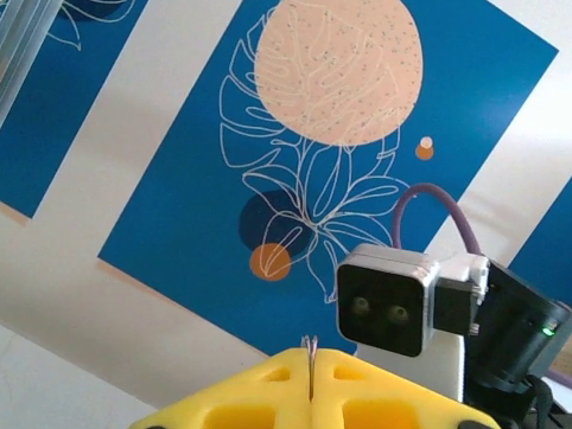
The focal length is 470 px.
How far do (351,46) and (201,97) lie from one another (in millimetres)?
226

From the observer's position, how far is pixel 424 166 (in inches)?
26.65

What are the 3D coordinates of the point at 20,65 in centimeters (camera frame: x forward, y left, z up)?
(65.9, 37.2, 20.9)

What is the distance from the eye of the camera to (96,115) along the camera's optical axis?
67.9 cm

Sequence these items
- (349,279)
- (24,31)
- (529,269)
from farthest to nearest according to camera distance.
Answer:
(529,269)
(24,31)
(349,279)

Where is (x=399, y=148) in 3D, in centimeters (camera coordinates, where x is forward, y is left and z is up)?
(67.3, -16.6, 9.6)

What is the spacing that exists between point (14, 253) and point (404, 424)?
30.84 inches

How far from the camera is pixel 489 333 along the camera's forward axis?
26.2 centimetres

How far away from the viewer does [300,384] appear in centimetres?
7.7

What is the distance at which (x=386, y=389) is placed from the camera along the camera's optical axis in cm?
7.4

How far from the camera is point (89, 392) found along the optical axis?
25.73 inches

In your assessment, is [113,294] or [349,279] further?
[113,294]

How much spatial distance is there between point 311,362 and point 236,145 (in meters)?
0.614

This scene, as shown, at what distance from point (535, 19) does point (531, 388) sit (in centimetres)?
55.5

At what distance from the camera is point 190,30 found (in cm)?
65.0

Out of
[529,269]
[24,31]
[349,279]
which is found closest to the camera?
[349,279]

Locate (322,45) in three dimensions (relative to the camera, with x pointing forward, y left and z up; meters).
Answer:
(0.648, -0.051, 0.238)

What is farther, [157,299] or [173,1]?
[157,299]

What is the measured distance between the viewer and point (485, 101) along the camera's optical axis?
25.78 inches

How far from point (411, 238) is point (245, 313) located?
0.917 feet

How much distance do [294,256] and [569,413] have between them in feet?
1.429

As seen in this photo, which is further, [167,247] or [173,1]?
[167,247]

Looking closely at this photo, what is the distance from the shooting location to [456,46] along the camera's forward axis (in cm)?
64.2
